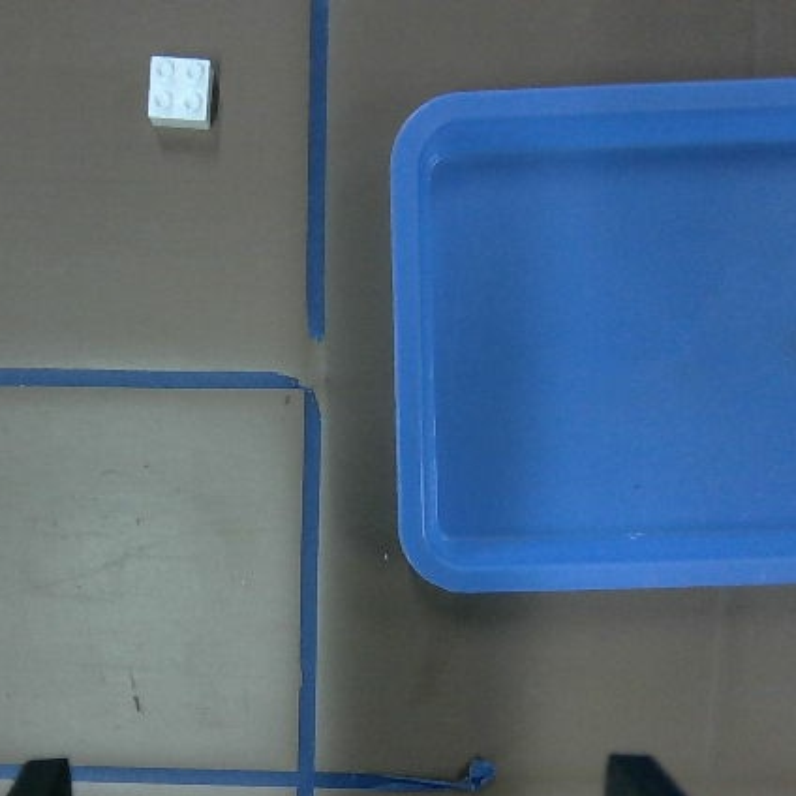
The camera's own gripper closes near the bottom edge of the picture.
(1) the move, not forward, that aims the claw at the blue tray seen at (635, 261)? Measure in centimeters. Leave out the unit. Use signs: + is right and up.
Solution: (18.8, 12.9)
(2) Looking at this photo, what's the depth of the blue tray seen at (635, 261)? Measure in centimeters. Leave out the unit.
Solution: 48.3
